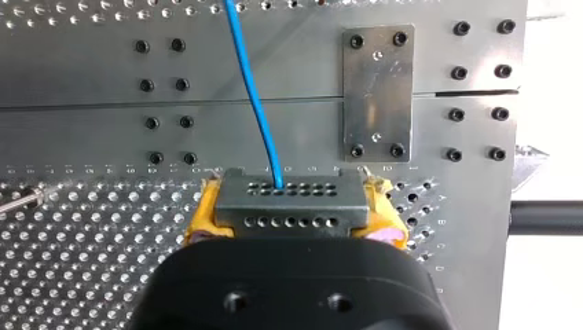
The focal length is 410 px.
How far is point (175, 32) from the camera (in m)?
0.346
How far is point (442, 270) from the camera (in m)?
0.362
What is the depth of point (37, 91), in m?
0.371
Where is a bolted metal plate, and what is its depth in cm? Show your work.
Position in the image: (378, 94)
Endpoints: (376, 161), (378, 27)
Span in pixels = √((378 − 376)² + (161 − 27)²) = 134 px
Real span ≈ 10.7 cm
Distance from the camera = focal length × real span ÷ span in pixels = 410 × 10.7 ÷ 134 = 32.7 cm
